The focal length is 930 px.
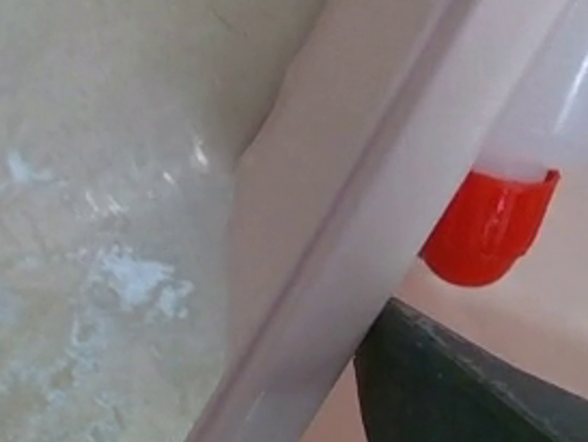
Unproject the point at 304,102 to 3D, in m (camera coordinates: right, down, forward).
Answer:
(0.002, -0.033, 0.261)

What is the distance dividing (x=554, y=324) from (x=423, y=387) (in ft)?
0.72

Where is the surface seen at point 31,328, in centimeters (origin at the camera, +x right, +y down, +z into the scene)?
(-8.7, 3.6, 30.2)

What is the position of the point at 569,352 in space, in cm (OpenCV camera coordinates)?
(8.8, 4.2, 32.9)

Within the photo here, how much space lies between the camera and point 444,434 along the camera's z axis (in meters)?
0.11

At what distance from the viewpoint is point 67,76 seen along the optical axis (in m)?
0.26

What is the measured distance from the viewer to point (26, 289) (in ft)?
0.97

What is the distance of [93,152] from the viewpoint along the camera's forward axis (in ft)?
0.91

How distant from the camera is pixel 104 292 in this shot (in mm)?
299

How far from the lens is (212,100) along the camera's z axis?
27.4cm

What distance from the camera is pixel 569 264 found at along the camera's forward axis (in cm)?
32.0

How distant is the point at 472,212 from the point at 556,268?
71 millimetres

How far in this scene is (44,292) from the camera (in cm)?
29.6

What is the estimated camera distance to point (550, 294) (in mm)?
325
